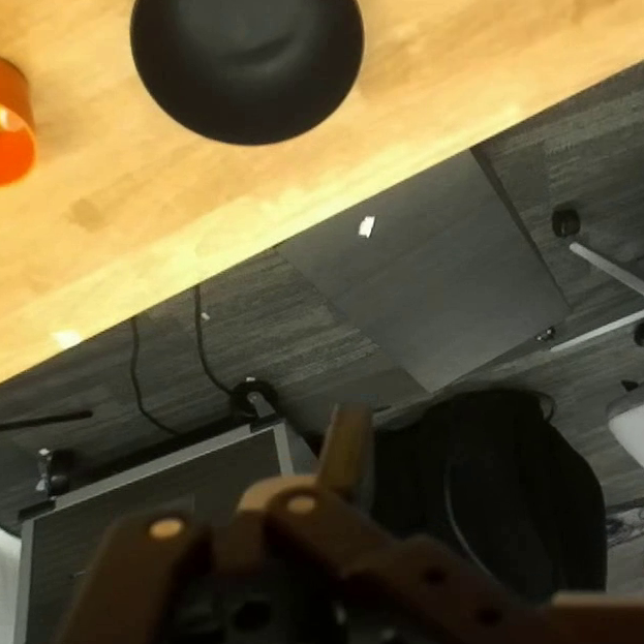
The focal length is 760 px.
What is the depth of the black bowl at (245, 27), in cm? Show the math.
True size ≈ 17.2 cm
Opposite edges: (132, 54), (361, 54)
Size in the image = 361 - 132 = 229 px
Depth = focal length · true size / size in the image = 760 · 17.2 / 229 = 57.1 cm
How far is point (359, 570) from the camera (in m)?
0.093
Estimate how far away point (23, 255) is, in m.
0.722
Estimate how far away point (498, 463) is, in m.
2.084
